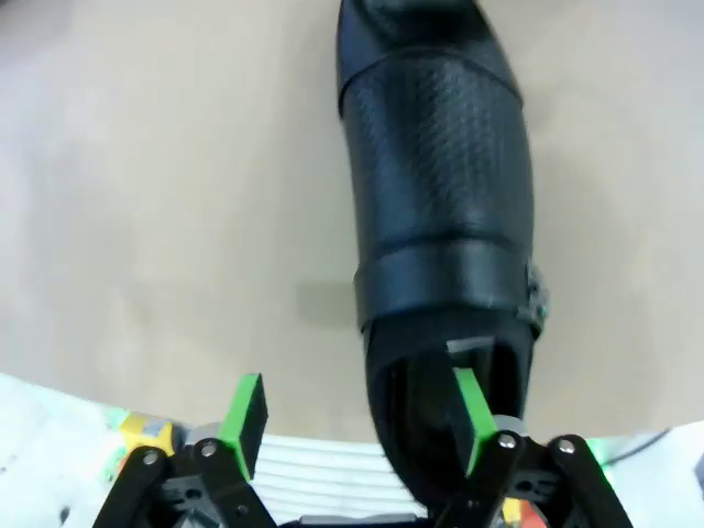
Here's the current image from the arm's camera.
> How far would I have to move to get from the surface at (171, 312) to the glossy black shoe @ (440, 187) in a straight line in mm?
203 mm.
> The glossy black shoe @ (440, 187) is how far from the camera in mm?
134 mm.
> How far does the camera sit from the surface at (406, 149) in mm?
139 mm.
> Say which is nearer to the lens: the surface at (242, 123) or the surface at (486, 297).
The surface at (486, 297).
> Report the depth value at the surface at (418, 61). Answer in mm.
137 mm.
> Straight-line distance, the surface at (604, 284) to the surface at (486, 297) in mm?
133 mm.
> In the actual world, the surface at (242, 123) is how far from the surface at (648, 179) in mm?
230 mm.
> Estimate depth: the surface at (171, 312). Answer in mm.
254 mm.
